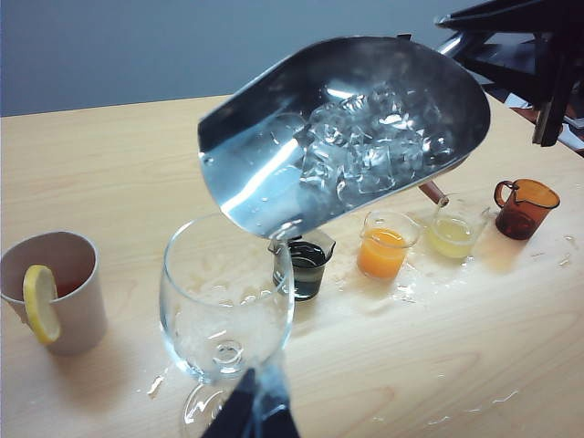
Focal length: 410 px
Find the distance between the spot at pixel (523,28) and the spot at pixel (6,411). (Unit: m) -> 0.470
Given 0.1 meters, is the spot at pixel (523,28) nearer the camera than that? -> no
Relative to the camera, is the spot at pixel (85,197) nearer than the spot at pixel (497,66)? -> no
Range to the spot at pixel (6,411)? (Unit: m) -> 0.328
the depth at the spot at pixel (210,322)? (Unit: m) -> 0.208
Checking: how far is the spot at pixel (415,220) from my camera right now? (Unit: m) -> 0.560
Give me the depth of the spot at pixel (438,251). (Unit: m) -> 0.520
